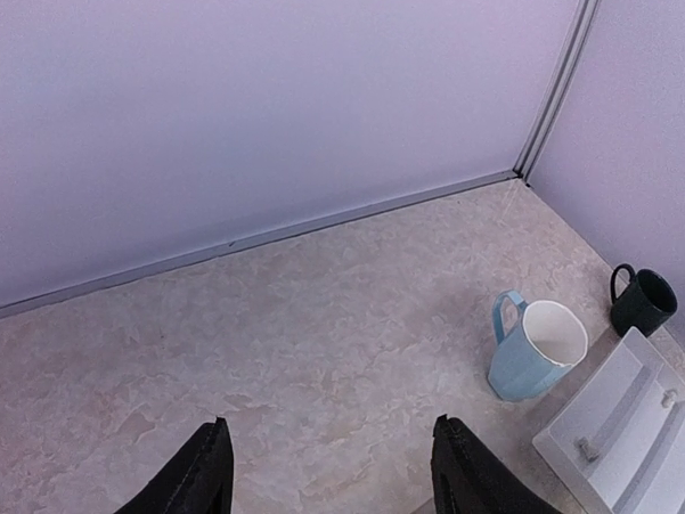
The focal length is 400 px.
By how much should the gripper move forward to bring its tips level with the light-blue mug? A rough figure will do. approx. 25 cm
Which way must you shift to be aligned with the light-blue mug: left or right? right
